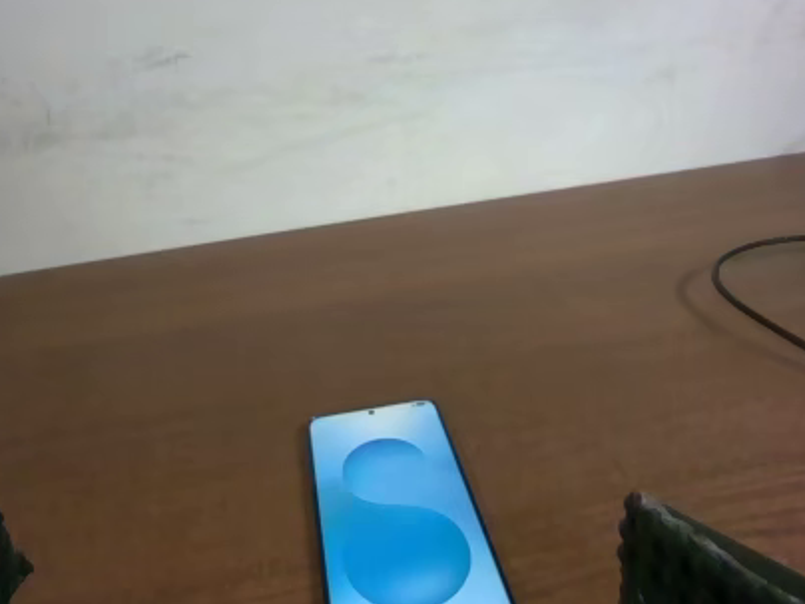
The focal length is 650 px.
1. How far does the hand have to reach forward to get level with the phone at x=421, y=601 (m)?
About 0.118 m, forward only.
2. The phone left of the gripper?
No
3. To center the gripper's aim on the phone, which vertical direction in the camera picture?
Down, in the image.
